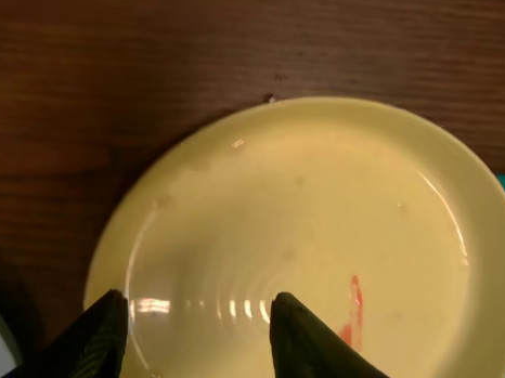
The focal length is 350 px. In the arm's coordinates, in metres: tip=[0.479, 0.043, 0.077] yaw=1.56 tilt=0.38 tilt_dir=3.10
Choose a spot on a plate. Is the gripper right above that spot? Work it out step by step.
Plate: pixel (318, 214)
Going straight down, the gripper lands at: (195, 244)
Offset right in the picture ≈ 0.058 m
Offset up in the picture ≈ 0.014 m
Picture right, in the arm's axes = (cos(yaw), sin(yaw)) = (cos(1.56), sin(1.56)) = (0.011, 1.000)
Picture up, in the arm's axes = (-sin(yaw), cos(yaw)) = (-1.000, 0.011)
Move = offset right * picture right + offset up * picture up = 0.058 * (0.011, 1.000) + 0.014 * (-1.000, 0.011) = (-0.013, 0.058) m
New position = tip + move = (0.479, 0.043) + (-0.013, 0.058) = (0.466, 0.101) m
Distance to move = sqrt((-0.013)^2 + 0.058^2) = 0.059 m
Lined up (within 0.02 m)? 0.059 >= 0.02, so no
